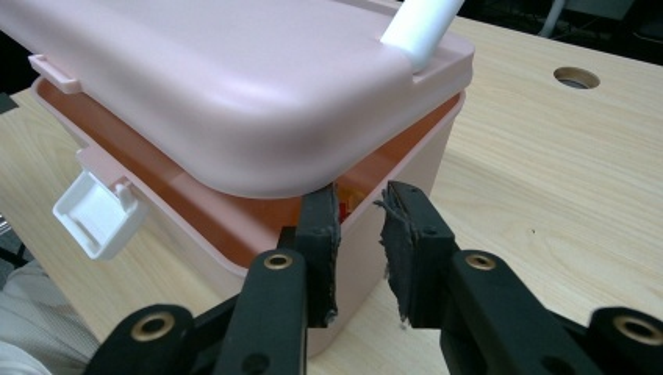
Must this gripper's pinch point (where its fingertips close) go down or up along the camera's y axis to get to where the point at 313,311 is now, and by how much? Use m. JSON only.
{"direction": "down", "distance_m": 0.022}

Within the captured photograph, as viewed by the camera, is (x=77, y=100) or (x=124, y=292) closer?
(x=77, y=100)

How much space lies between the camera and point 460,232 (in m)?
0.270

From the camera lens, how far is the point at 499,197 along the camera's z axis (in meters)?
0.292

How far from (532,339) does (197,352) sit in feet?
0.179

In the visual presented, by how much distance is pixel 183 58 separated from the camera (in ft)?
0.306

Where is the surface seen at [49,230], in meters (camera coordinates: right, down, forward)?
(-0.239, 0.037, 0.287)

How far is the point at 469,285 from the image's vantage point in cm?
6.2

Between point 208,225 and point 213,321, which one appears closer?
point 213,321

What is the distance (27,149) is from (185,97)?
15.34 inches

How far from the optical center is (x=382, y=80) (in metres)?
0.101

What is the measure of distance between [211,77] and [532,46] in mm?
514

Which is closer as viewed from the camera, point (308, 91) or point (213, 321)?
point (213, 321)

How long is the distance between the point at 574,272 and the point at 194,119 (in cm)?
27.6

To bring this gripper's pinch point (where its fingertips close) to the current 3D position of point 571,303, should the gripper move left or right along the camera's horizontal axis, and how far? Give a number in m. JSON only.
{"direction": "right", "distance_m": 0.155}

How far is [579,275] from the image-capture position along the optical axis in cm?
24.3

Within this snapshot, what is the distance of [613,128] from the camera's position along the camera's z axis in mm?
346

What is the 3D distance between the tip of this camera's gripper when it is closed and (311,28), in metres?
0.078

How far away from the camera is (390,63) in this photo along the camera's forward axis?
107mm

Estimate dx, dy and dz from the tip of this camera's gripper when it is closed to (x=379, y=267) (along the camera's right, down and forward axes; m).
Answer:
(0.022, 0.046, 0.107)

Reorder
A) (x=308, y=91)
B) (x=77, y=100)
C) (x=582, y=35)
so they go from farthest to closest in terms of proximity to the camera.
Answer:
(x=582, y=35), (x=77, y=100), (x=308, y=91)

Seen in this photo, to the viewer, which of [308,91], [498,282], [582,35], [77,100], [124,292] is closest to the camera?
[498,282]

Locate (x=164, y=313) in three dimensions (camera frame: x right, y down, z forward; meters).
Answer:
(-0.029, 0.022, 0.059)

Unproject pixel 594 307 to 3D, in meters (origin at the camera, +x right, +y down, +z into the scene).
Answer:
(0.179, 0.082, 0.229)

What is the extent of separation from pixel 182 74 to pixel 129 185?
76 millimetres

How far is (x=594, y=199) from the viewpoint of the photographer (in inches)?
11.33

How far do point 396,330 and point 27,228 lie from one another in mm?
315
